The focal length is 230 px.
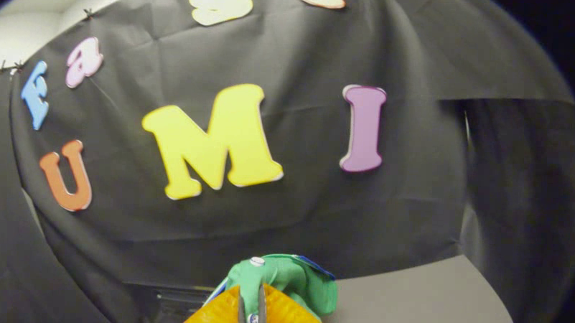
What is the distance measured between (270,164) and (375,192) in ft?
1.114

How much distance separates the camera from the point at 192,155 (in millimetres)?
606

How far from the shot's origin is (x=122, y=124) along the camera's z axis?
1.905ft

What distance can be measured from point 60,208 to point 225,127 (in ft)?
2.811

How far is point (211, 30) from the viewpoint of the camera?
547 millimetres

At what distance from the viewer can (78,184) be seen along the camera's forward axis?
23.81 inches

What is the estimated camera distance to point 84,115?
560 millimetres

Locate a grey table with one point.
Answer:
[427, 322]

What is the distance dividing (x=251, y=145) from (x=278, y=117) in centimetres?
11.2

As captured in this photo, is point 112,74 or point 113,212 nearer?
point 112,74

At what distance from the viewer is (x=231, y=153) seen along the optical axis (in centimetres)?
61.2

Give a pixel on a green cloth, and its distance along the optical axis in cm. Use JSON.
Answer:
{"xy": [291, 282], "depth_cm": 13.7}

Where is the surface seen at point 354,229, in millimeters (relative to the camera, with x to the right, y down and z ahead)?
(222, 242, 698)

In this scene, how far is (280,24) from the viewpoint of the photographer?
0.553m

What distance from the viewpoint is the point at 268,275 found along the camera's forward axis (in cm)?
13.4

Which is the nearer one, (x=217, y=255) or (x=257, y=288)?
(x=257, y=288)

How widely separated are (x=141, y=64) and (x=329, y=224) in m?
0.827

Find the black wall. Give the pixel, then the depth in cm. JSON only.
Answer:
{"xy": [291, 207], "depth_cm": 66.5}

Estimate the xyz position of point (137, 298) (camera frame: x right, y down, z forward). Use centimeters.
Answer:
(-70.2, 73.2, 73.1)
